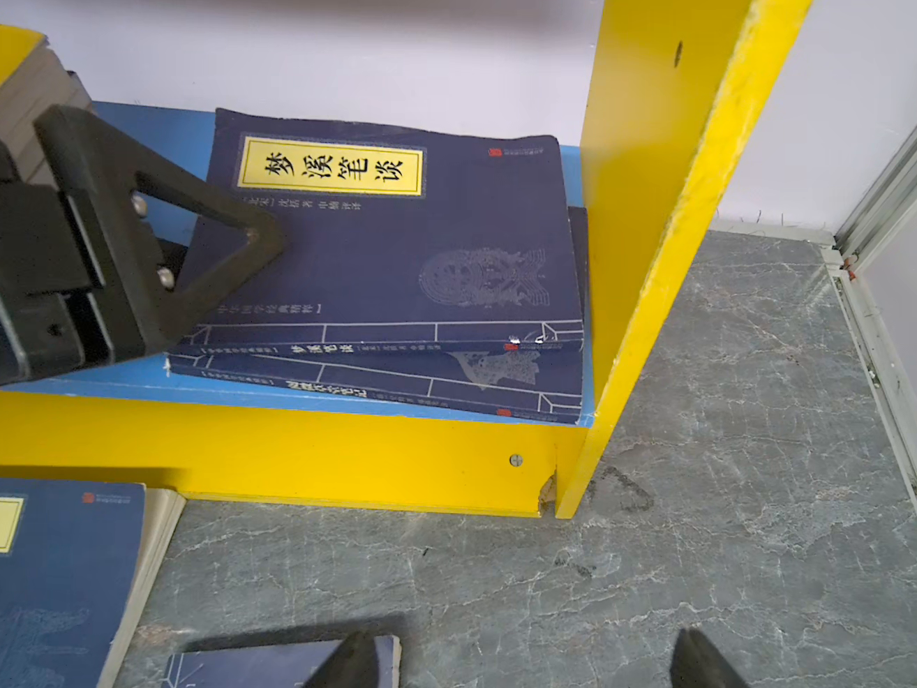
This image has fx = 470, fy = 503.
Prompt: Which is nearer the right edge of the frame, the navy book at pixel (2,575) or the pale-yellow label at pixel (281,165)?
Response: the pale-yellow label

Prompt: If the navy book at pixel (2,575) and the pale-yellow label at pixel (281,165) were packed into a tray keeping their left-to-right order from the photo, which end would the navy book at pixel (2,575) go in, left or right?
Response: left

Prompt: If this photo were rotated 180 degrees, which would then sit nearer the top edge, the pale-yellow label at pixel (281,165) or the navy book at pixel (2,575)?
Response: the navy book

